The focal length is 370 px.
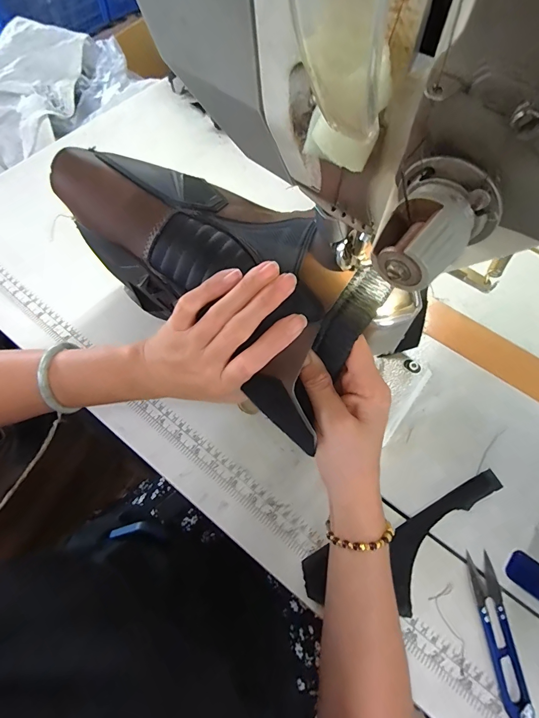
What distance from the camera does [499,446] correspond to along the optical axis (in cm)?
37.1

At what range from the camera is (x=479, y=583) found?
332 millimetres

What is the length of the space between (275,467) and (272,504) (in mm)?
36

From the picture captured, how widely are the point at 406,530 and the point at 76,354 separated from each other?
344mm

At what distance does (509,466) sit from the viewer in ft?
1.199

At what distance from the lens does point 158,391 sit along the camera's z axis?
0.292m

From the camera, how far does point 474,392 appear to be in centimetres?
39.1

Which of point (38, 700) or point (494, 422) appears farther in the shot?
point (494, 422)

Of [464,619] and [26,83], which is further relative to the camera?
[26,83]

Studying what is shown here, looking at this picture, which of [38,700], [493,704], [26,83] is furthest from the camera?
[26,83]

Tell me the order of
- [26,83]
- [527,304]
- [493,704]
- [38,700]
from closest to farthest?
[38,700], [493,704], [527,304], [26,83]

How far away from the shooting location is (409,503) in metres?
0.365

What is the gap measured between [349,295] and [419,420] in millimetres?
218

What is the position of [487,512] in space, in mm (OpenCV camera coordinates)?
(212, 149, 357)

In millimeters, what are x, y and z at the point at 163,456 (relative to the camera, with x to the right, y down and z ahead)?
(-111, 102, 382)

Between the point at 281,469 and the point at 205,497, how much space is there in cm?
8.2

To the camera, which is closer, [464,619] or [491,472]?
[464,619]

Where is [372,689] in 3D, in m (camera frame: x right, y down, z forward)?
(0.067, 0.217, 0.240)

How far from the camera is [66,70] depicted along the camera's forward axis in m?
0.871

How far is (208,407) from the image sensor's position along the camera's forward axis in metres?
0.409

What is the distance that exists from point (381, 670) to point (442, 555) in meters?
0.133

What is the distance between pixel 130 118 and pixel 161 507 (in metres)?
0.686

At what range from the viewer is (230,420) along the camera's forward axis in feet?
1.315
